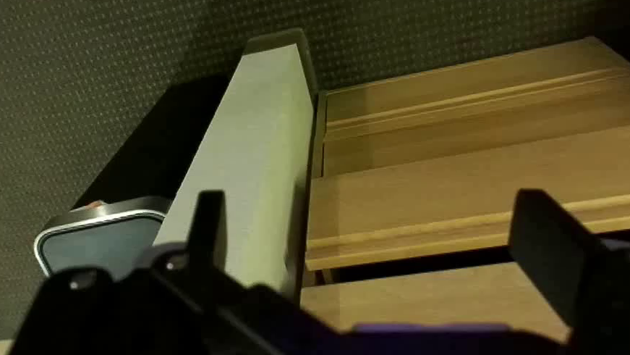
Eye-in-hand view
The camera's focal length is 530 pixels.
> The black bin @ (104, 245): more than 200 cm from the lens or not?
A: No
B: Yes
A
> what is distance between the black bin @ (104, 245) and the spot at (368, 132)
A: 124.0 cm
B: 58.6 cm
B
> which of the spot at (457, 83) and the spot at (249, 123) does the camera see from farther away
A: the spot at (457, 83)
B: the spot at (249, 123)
A
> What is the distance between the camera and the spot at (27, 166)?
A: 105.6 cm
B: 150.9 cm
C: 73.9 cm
B
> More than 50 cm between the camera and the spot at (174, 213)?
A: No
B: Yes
B
